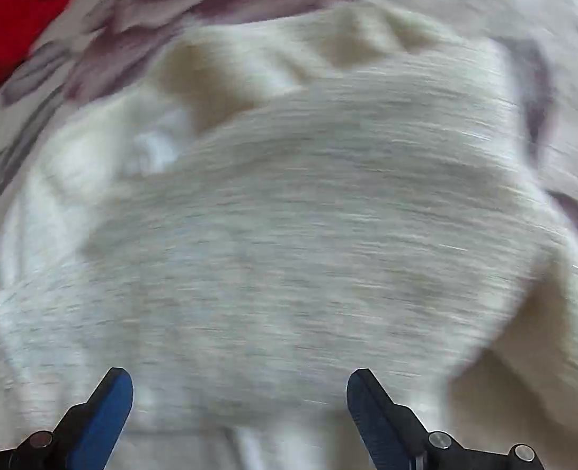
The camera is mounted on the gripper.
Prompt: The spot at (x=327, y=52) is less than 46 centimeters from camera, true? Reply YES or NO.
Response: YES

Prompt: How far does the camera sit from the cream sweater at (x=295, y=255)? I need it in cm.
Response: roughly 14.6 centimeters

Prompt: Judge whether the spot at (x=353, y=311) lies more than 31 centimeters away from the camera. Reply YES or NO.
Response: NO

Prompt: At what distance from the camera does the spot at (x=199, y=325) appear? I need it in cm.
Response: roughly 15.2 centimeters

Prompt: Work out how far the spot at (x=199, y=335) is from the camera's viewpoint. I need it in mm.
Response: roughly 151 millimeters

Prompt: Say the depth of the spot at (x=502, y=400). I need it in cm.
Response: roughly 12.9 centimeters

